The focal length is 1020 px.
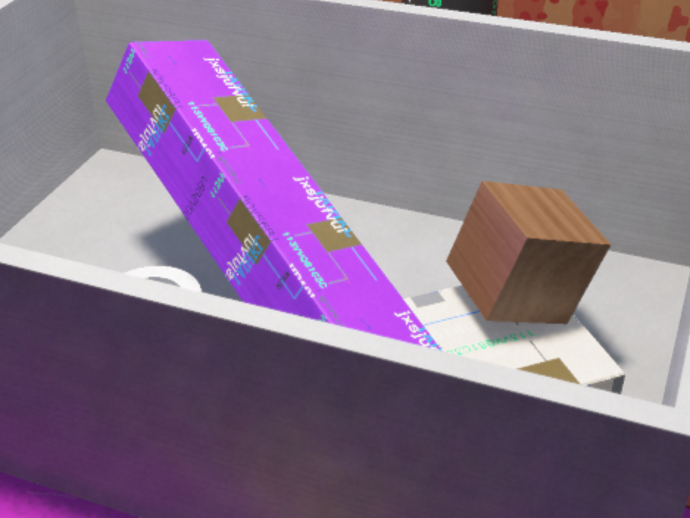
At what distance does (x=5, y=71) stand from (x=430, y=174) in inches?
9.28

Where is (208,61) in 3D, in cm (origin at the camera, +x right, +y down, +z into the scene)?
(-6.7, -9.6, 50.2)

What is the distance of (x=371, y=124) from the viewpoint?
565mm

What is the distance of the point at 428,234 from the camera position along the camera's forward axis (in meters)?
0.57

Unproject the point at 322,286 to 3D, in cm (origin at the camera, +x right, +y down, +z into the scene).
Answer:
(-0.9, 1.2, 43.0)

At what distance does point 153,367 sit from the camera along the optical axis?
35.2 centimetres

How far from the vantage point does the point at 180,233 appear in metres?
0.57

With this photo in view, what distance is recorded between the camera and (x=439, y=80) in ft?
1.75

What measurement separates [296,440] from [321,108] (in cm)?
26.8

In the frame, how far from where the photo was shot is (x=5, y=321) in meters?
0.37

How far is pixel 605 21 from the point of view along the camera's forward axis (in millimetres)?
1064

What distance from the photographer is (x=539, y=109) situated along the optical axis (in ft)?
1.72
